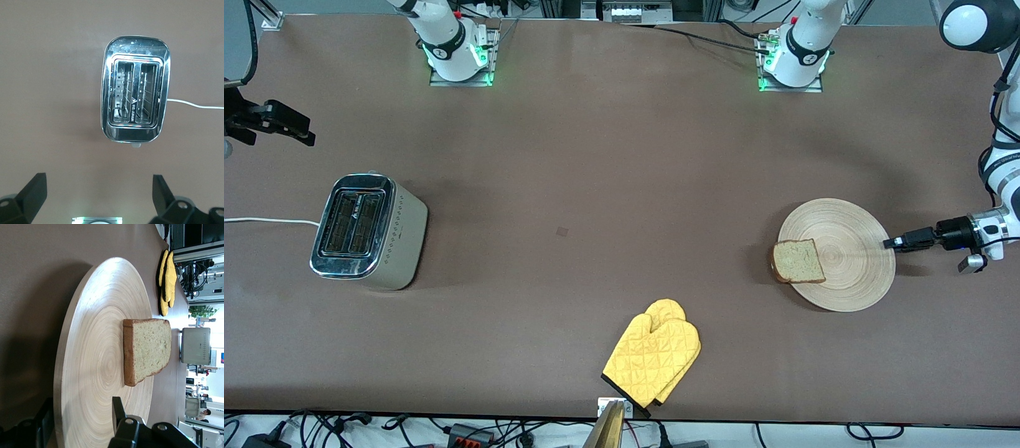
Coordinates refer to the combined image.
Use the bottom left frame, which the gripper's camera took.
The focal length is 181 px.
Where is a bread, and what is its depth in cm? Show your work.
Pixel: (146, 350)
Opposite edges: (146, 319), (148, 376)
Apparent span = √((148 − 146)² + (376 − 319)²) = 57 px
Actual span ≈ 10.8 cm
Distance from the camera = focal length × actual span / apparent span = 181 × 10.8 / 57 = 34.3 cm
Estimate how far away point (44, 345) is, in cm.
18.0
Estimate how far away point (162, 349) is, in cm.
37.3
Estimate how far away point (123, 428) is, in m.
0.108
